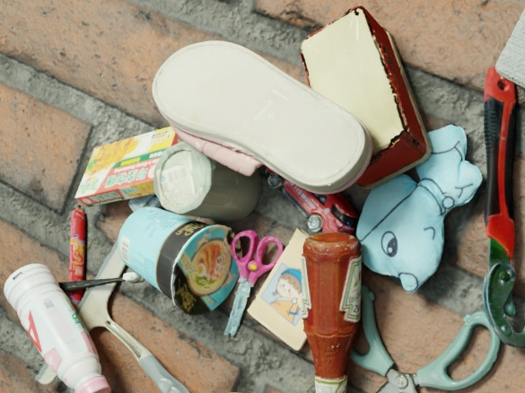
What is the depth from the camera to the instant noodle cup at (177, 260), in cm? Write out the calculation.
Edges: (120, 258), (233, 259)
Physical span across the line of sight ≈ 13.2 cm
Span in pixels = √((233 - 120)² + (259 - 258)²) = 113 px
Focal length ≈ 820 px
Distance = focal length × physical span / span in pixels = 820 × 13.2 / 113 = 95.8 cm
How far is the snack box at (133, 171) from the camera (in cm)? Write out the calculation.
Edges: (75, 198), (173, 129)
Physical span across the line of sight ≈ 14.6 cm
Span in pixels = √((173 - 75)² + (198 - 129)²) = 120 px
Distance = focal length × physical span / span in pixels = 820 × 14.6 / 120 = 99.8 cm
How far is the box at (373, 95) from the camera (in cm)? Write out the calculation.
Edges: (332, 22), (405, 171)
Physical span across the line of sight ≈ 16.8 cm
Span in pixels = √((405 - 332)² + (171 - 22)²) = 166 px
Distance = focal length × physical span / span in pixels = 820 × 16.8 / 166 = 83.0 cm
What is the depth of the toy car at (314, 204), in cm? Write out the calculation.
Edges: (268, 183), (358, 214)
Physical span across the line of sight ≈ 10.3 cm
Span in pixels = √((358 - 268)² + (214 - 183)²) = 95 px
Distance = focal length × physical span / span in pixels = 820 × 10.3 / 95 = 88.9 cm
